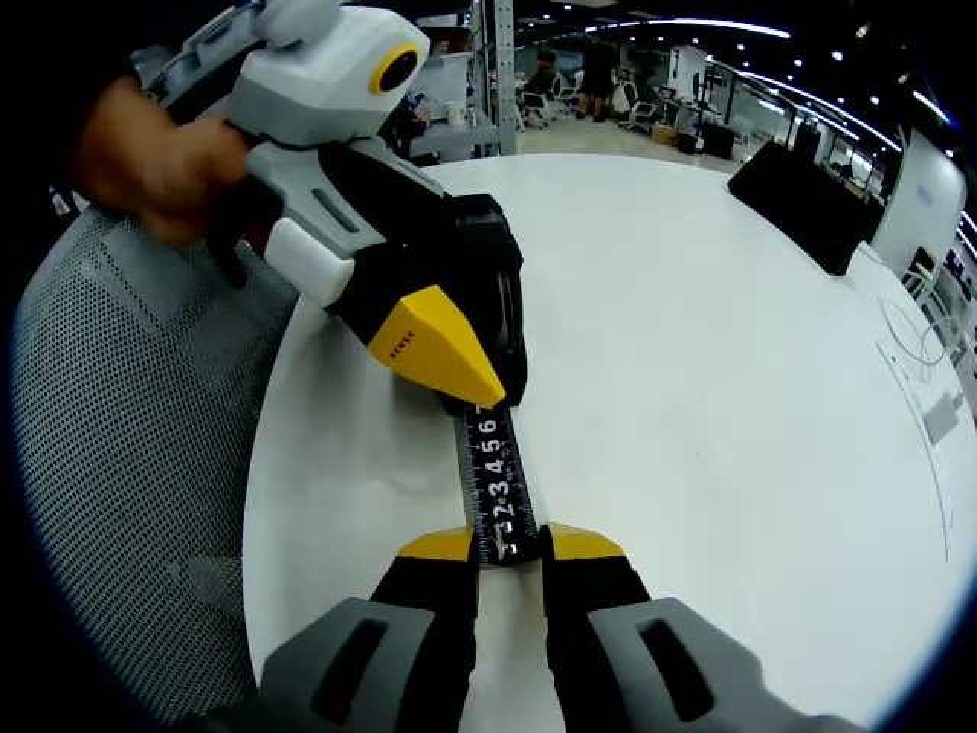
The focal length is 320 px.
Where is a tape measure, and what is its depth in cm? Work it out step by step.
Location: (493, 477)
Endpoints: (465, 491), (524, 477)
Size in pixels = √((524 − 465)² + (491 − 477)²) = 61 px
True size ≈ 2.4 cm
Depth = focal length × true size / size in pixels = 320 × 2.4 / 61 = 12.6 cm
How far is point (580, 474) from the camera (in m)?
0.138
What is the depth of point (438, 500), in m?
0.133
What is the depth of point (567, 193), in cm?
31.1
